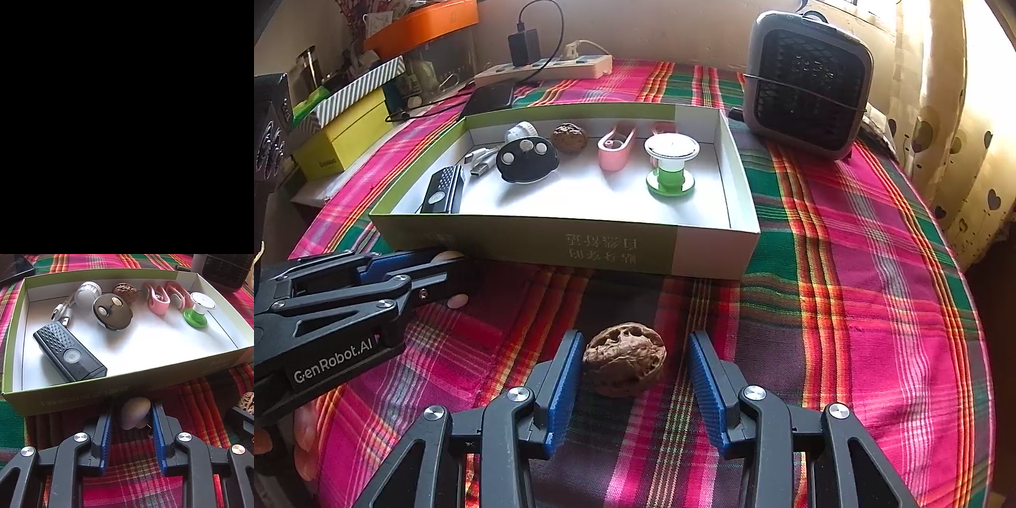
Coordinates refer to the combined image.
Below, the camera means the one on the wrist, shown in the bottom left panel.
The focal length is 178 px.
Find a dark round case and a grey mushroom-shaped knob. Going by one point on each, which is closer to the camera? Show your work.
Dark round case: pixel (112, 312), depth ~ 16.5 cm
Grey mushroom-shaped knob: pixel (134, 412), depth ~ 10.9 cm
Compare the depths: 10.9 < 16.5
Closer: grey mushroom-shaped knob
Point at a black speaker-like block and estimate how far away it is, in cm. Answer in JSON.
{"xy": [70, 352], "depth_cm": 12.2}
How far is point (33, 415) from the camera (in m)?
0.11
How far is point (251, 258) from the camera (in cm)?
23.5
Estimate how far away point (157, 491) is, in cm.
9.4
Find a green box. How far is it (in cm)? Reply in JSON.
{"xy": [74, 397], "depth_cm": 10.7}
